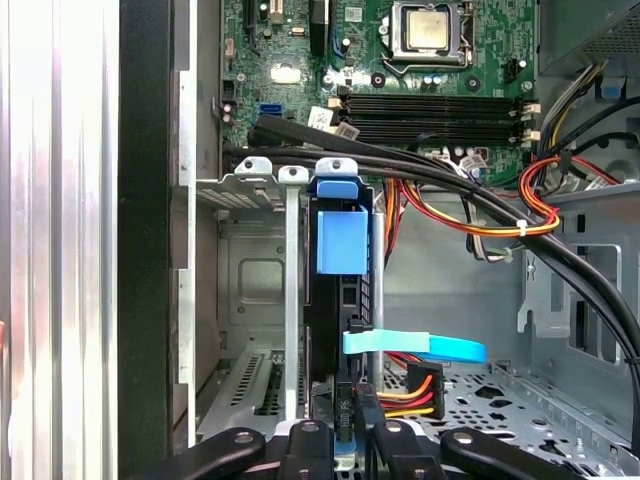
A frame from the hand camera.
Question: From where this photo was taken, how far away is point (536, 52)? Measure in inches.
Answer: 12.4 inches

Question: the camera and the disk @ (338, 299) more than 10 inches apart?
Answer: no

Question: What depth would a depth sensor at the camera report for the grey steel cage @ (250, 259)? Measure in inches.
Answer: 12.4 inches

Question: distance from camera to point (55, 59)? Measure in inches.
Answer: 12.2 inches

